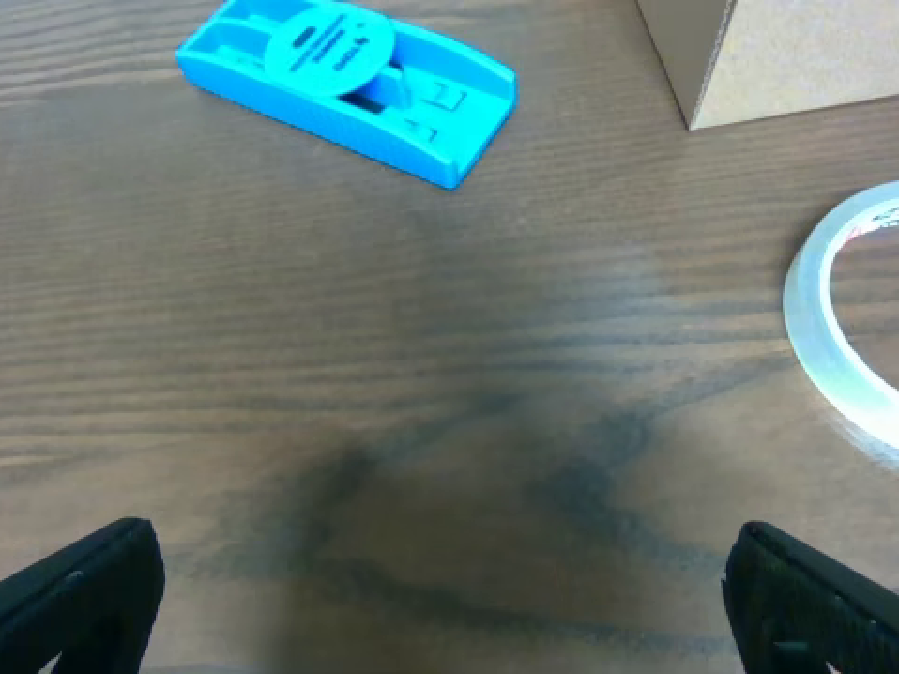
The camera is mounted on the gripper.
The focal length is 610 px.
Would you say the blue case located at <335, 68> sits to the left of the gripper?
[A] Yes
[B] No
A

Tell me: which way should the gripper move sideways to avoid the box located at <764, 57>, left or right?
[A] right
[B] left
B

